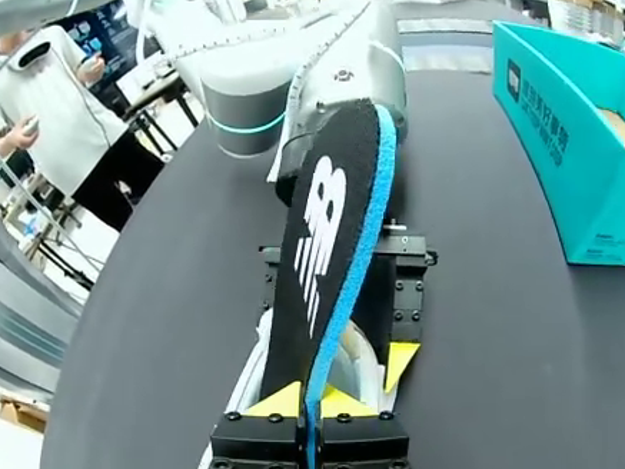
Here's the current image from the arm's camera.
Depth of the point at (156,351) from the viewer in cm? 29.1 centimeters.
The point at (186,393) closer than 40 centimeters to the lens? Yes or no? Yes.
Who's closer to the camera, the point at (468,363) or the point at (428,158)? The point at (468,363).
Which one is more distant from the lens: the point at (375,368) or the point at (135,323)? The point at (135,323).
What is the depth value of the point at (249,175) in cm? 44.7 centimeters.
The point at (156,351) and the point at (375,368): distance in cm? 25.8 centimeters.
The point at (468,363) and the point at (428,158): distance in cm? 25.5 centimeters.
